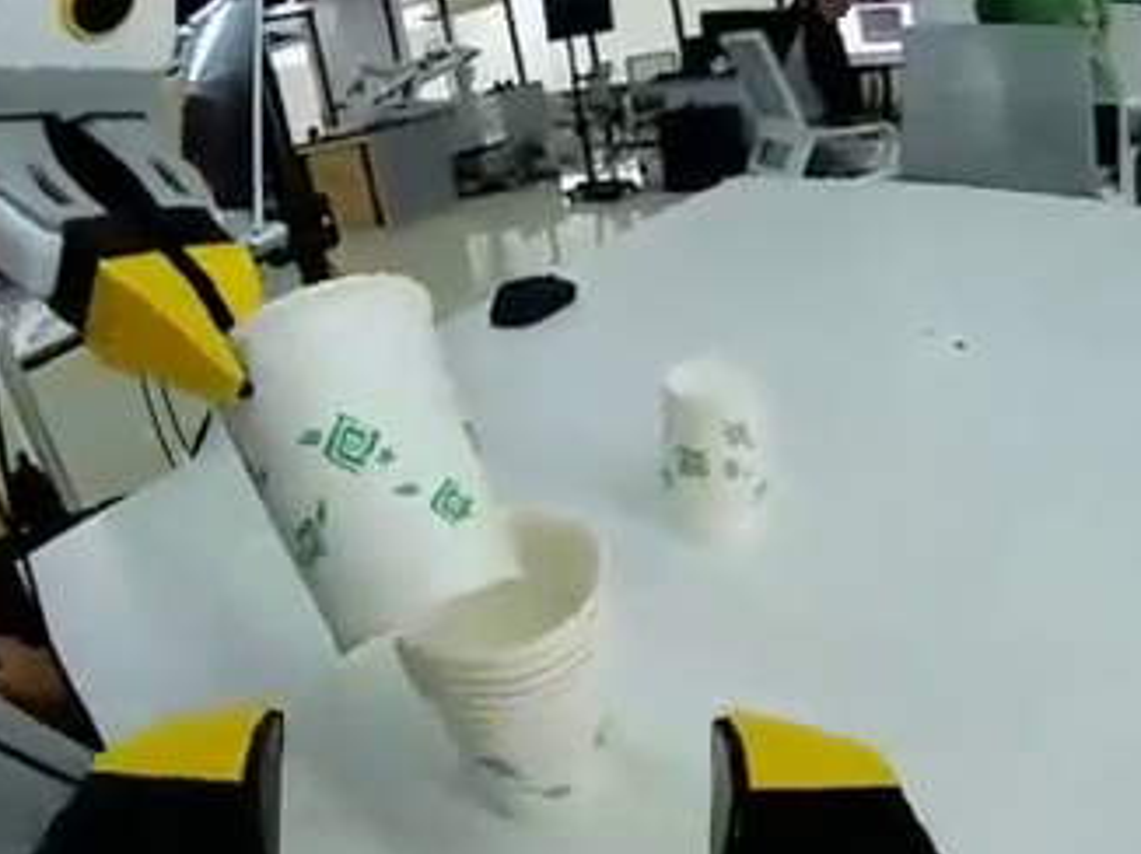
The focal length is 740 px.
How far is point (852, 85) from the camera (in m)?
2.042
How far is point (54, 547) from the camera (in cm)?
51.8
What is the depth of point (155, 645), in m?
0.386
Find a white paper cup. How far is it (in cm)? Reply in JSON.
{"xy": [351, 435], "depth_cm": 17.4}
